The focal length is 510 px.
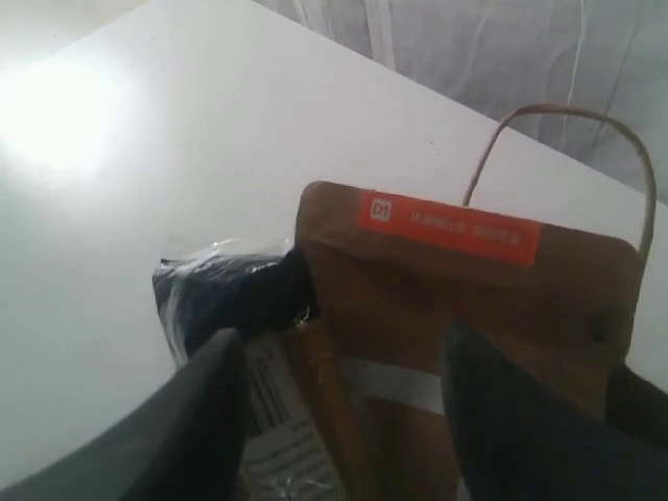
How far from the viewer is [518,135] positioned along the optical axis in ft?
2.030

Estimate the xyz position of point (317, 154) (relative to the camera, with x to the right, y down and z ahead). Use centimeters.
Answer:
(-2.0, -9.3, 65.9)

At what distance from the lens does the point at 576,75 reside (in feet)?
2.101

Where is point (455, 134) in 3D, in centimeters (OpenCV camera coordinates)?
(15.1, -11.6, 63.7)

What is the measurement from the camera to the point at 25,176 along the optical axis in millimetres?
734

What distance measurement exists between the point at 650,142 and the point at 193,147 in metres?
0.571

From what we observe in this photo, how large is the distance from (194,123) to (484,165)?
1.343 feet

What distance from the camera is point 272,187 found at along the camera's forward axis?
0.639 metres

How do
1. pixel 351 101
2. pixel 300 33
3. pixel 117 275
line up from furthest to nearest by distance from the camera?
pixel 300 33 > pixel 351 101 > pixel 117 275

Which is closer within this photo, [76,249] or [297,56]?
[76,249]

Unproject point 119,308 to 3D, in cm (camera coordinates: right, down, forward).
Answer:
(-23.4, 8.8, 56.7)

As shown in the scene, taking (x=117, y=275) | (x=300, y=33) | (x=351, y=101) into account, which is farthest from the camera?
(x=300, y=33)

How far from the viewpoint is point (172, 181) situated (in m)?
0.678

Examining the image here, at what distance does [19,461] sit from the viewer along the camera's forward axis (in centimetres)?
47.9

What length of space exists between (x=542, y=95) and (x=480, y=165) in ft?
0.623

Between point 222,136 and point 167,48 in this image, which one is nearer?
point 222,136

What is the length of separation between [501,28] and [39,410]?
2.303 feet

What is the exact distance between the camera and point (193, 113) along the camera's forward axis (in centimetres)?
75.8

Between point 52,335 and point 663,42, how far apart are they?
70.9 centimetres

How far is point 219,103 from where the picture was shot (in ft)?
2.497

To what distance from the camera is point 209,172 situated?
67.5 cm

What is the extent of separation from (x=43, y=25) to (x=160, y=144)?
1.705ft

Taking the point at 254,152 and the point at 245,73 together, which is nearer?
the point at 254,152
